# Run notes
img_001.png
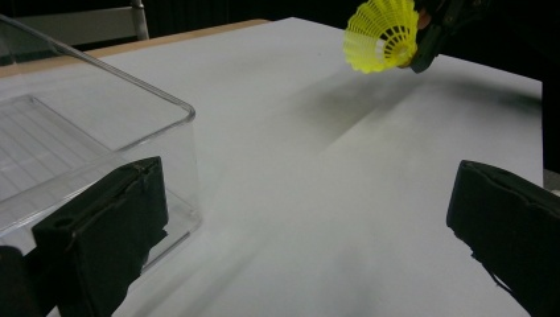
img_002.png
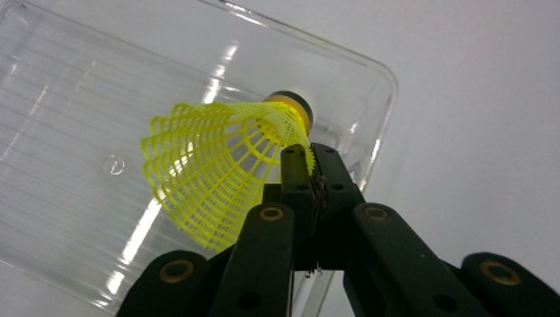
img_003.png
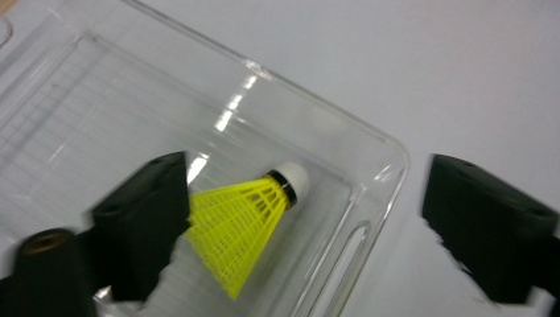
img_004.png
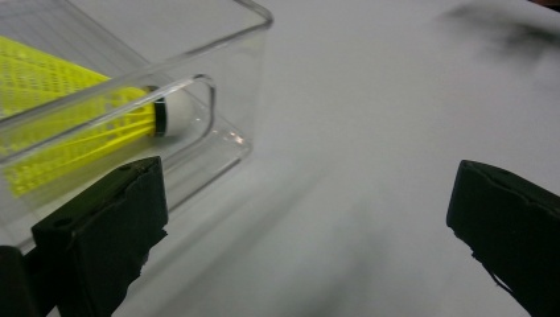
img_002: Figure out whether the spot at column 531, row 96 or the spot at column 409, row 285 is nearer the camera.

the spot at column 409, row 285

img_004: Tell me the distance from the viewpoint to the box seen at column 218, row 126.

roughly 18 cm

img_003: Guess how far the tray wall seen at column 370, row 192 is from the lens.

roughly 20 cm

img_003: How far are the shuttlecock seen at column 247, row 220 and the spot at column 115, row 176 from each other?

roughly 11 cm

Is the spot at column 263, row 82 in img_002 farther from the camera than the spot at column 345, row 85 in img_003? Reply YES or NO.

NO

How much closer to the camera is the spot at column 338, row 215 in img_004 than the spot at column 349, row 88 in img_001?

22 cm

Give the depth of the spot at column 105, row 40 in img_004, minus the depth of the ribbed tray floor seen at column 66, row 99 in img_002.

3 cm

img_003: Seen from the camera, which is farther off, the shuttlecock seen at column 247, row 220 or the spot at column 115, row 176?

the spot at column 115, row 176

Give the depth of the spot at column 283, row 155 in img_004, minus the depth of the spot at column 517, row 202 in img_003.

11 cm

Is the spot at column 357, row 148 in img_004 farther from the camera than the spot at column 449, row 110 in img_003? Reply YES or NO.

NO

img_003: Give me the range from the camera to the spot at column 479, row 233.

roughly 7 cm

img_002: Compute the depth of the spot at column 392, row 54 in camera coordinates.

roughly 19 cm

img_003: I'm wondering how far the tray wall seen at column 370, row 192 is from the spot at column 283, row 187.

roughly 7 cm

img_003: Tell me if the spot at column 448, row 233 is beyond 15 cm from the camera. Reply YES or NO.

NO

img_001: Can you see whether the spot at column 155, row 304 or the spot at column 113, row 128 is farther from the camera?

the spot at column 113, row 128

